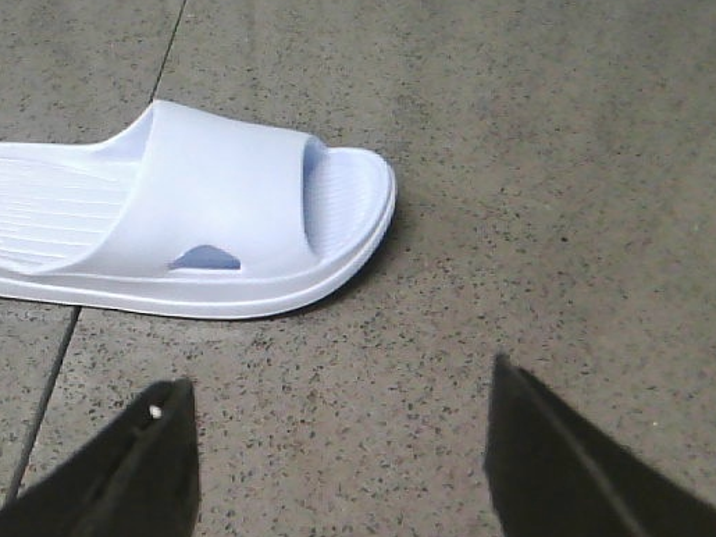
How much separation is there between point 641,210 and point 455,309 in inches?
5.17

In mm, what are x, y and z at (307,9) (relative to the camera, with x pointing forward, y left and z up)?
(507, 38, 195)

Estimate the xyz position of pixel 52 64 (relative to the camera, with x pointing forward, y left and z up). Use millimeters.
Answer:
(440, 201, 134)

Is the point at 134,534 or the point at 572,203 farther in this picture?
the point at 572,203

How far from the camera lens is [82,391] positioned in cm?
28.5

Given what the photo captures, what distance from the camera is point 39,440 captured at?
270 mm

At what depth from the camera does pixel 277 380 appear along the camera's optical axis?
0.295 meters

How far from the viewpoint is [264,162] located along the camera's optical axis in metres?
0.316

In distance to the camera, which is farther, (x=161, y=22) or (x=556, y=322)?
(x=161, y=22)

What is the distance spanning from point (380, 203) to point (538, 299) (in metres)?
0.089

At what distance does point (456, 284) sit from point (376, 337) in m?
0.052

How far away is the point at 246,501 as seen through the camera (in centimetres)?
26.1

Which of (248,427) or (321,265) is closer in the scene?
(248,427)

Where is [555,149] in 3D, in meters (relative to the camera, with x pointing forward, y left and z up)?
(0.413, -0.117, 0.071)

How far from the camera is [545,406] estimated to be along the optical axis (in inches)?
3.89

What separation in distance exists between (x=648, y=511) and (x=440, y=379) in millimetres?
228

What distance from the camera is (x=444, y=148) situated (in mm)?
407

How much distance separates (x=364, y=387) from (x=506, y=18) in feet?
1.118

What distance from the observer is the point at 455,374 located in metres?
0.304

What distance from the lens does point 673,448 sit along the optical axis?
0.289 meters

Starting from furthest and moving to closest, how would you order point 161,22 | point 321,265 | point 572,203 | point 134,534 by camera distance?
point 161,22 → point 572,203 → point 321,265 → point 134,534

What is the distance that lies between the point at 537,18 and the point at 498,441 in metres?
0.472

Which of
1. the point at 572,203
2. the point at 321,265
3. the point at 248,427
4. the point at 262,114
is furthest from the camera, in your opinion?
the point at 262,114
